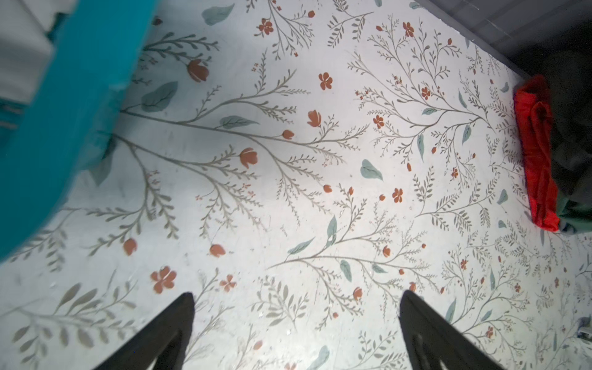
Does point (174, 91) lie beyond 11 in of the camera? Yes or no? no
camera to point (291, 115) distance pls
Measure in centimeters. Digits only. 19.4
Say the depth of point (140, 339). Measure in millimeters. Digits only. 67
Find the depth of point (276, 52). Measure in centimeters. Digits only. 19.1
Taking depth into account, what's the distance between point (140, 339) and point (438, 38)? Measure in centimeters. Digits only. 39.6
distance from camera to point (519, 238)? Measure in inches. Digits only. 13.0
